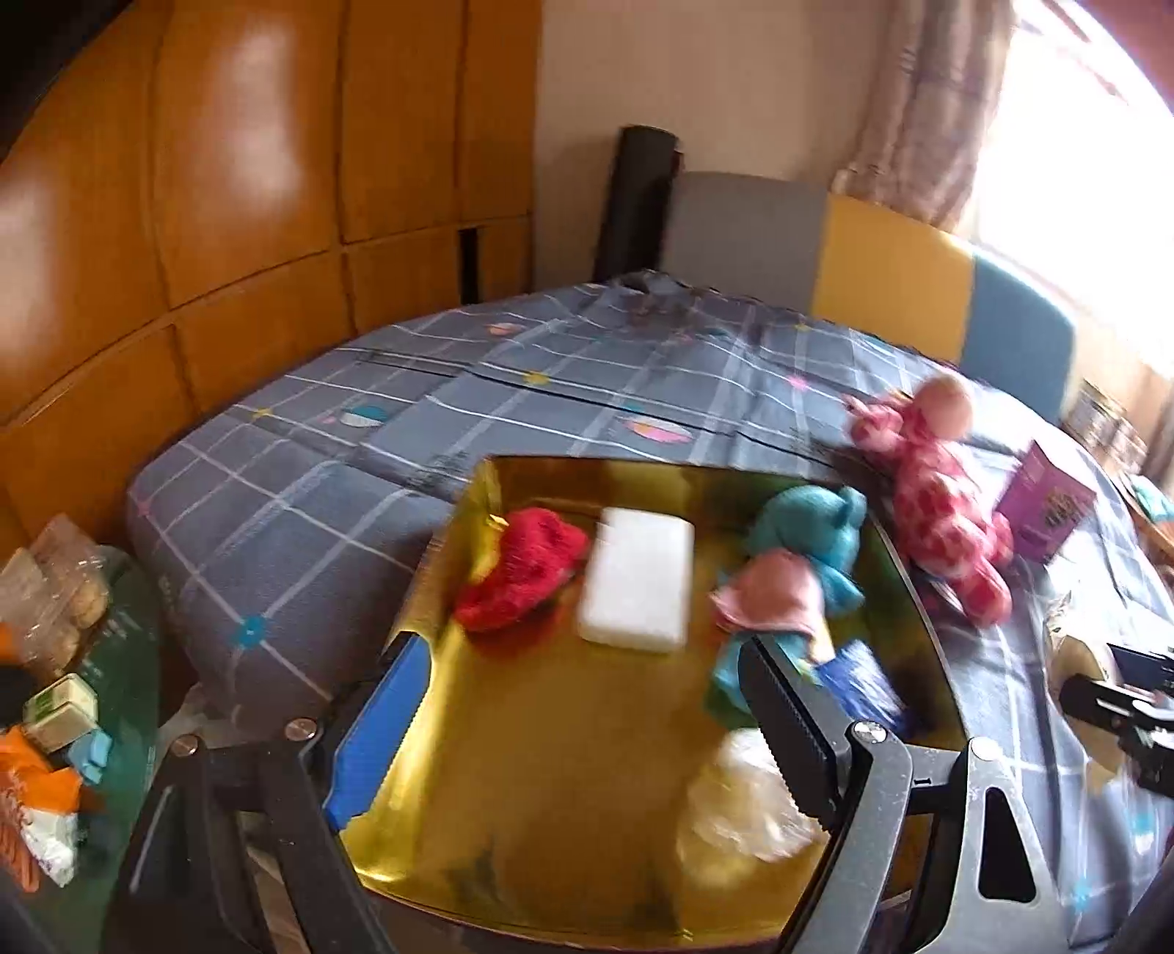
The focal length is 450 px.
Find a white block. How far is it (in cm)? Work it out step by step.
Location: (639, 588)
Edge pixels: (585, 572), (691, 588)
Span in pixels = sqrt((691 - 585)^2 + (588 - 572)^2) = 107 px
Physical span ≈ 6.2 cm
Depth = focal length * physical span / span in pixels = 450 * 6.2 / 107 = 26.1 cm
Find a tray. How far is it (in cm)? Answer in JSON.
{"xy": [529, 734], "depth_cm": 20.2}
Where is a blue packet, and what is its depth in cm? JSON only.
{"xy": [859, 683], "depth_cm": 18.9}
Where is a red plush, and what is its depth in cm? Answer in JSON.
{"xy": [525, 569], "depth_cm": 24.8}
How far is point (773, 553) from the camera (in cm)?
24.9
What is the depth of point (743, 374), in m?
0.55
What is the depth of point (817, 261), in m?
0.78
